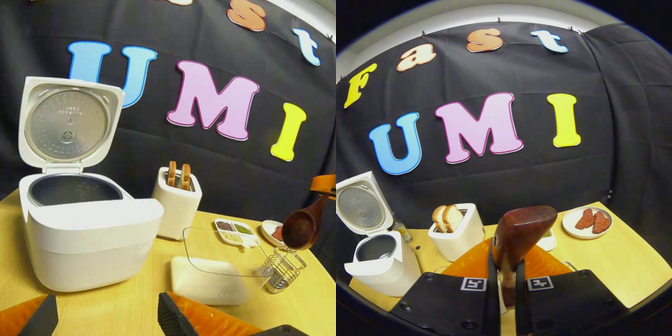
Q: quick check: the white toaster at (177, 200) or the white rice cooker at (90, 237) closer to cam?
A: The white rice cooker.
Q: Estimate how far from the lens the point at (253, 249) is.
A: 67.3 cm.
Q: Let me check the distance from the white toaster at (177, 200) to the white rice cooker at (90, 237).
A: 32.0 cm.
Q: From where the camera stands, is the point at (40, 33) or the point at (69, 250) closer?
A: The point at (69, 250).
